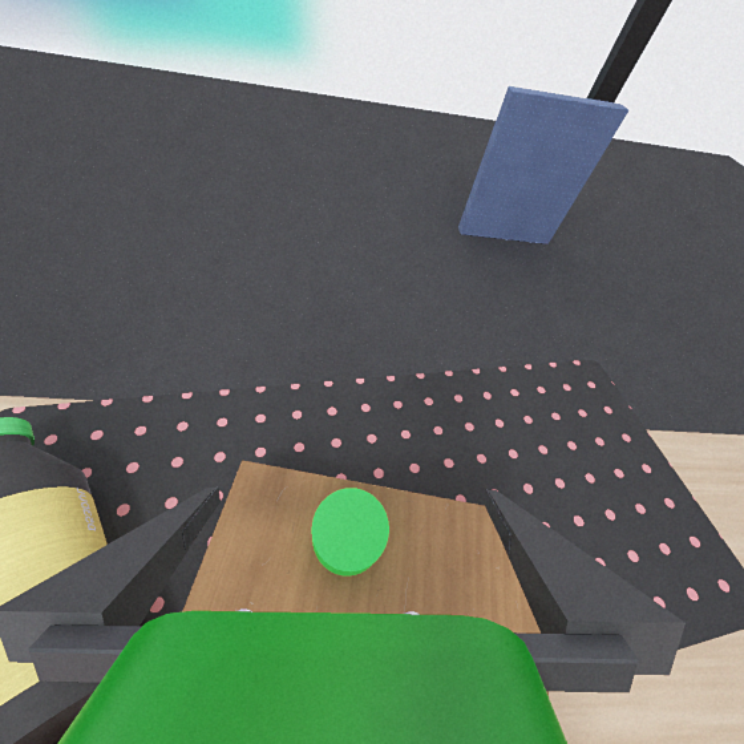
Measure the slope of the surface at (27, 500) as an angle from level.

Around 35°

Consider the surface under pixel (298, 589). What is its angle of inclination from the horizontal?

Around 0°

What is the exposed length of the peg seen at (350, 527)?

Around 22 millimeters

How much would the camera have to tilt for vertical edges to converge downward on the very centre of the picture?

Around 37°

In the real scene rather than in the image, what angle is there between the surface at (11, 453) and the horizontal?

Around 44°

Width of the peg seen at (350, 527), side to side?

Around 43 millimeters

